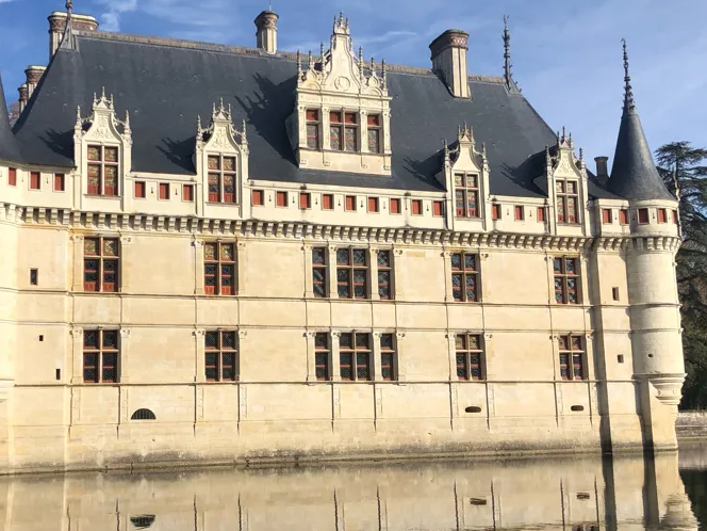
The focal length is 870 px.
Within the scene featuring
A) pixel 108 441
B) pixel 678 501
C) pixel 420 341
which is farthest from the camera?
pixel 420 341

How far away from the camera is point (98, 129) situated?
75.7 ft

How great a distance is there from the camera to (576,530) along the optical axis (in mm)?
13155

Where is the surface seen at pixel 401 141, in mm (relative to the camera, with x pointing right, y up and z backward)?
(1538, 4010, -28504)

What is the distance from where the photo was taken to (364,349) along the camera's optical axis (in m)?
25.2

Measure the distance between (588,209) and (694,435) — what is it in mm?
10201

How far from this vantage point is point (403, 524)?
13603 mm

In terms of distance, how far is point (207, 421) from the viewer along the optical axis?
75.2ft

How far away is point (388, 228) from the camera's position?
1015 inches

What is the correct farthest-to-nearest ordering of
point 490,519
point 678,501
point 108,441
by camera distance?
point 108,441, point 678,501, point 490,519

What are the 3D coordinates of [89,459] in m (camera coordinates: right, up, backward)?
(-6.74, -4.95, -21.62)

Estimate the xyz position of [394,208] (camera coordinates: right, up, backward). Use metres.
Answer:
(1.20, 1.69, -26.12)

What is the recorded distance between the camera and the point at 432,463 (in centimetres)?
2411

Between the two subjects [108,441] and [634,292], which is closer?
[108,441]

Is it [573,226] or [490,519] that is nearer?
[490,519]

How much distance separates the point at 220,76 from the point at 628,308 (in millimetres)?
15038

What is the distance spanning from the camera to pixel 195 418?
2282 centimetres

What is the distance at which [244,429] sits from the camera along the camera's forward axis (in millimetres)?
23265

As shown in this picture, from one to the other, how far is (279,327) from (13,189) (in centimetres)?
803

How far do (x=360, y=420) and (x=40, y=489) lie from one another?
950 centimetres

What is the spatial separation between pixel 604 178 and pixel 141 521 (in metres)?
21.9

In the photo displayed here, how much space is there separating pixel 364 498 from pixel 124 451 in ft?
26.7

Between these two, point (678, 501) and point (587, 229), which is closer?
point (678, 501)
